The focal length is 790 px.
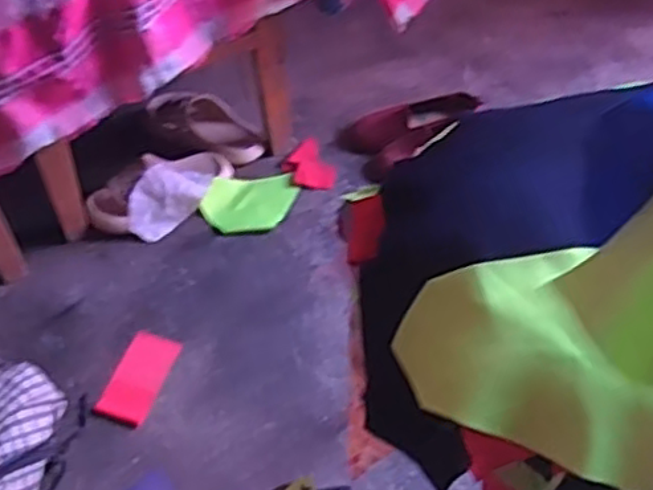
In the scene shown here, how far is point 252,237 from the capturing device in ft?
3.81

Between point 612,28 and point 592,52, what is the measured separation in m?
0.10

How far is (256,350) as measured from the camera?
1.03 m

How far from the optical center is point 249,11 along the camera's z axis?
0.90m

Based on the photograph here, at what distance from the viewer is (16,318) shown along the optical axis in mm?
1050

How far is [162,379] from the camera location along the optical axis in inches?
39.16

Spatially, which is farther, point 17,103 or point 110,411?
point 110,411

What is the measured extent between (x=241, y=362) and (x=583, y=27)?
3.366 ft

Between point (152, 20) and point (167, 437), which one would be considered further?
point (167, 437)

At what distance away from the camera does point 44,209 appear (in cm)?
108.0

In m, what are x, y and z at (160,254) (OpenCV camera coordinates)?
(-0.235, 0.014, 1.128)

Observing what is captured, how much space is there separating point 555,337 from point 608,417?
55 millimetres

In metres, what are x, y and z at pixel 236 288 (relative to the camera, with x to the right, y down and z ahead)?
(-0.124, 0.059, 1.094)

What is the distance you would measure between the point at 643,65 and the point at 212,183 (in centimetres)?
82.5

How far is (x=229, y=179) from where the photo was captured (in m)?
1.22

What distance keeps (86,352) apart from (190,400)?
0.16 metres

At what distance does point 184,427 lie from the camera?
95.4 centimetres

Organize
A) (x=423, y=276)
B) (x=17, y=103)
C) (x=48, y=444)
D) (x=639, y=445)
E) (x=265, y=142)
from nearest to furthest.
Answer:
(x=639, y=445), (x=423, y=276), (x=17, y=103), (x=48, y=444), (x=265, y=142)

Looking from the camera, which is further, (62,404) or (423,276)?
(62,404)

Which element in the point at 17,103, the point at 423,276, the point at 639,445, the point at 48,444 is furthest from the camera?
the point at 48,444

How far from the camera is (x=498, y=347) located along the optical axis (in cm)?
49.0

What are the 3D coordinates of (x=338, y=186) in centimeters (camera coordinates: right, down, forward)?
(1.9, -9.2, 123.7)

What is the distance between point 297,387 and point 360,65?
63.1 centimetres
